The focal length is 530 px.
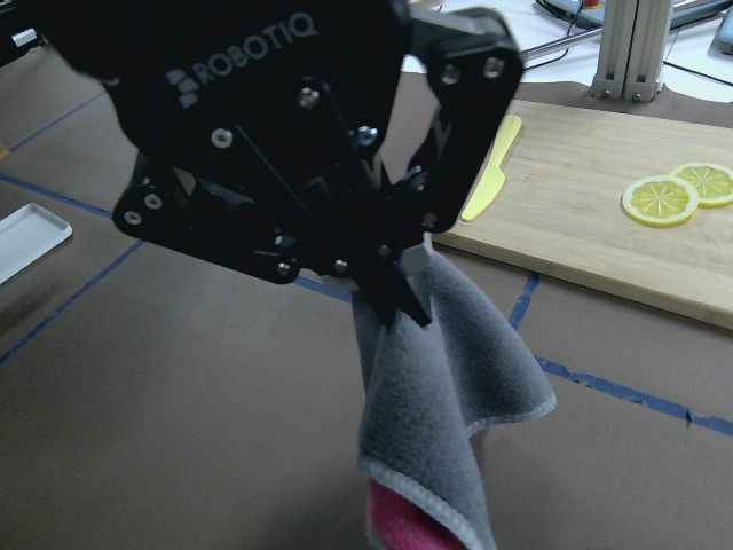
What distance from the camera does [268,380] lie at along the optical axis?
41.4 centimetres

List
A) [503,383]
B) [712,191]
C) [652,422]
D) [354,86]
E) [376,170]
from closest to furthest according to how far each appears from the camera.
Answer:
[354,86] → [376,170] → [503,383] → [652,422] → [712,191]

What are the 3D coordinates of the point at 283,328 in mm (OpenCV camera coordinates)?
(-72, 47, 451)

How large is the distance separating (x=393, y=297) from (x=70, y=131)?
80.7 centimetres

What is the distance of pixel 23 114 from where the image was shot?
0.903 metres

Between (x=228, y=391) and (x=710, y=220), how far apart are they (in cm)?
41.2

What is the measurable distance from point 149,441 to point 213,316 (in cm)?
12.0

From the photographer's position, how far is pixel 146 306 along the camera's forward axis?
0.502m

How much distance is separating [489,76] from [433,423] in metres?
0.117

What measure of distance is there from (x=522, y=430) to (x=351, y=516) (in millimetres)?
124

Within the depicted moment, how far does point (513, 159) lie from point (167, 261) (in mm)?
368

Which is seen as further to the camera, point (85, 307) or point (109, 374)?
point (85, 307)

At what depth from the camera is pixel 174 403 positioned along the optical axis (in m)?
0.415

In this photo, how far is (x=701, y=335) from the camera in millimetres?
375

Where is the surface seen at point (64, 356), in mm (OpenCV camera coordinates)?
(-272, 75, 475)

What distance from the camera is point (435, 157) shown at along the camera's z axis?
17.2cm

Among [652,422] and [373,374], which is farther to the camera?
[652,422]

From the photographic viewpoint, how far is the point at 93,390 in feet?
1.448

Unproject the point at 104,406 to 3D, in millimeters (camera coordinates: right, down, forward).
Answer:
(-212, 107, 427)

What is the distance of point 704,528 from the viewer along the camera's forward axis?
290mm

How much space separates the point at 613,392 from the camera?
0.356m

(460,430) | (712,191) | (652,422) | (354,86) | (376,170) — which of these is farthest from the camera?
(712,191)

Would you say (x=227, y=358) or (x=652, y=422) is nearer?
(x=652, y=422)
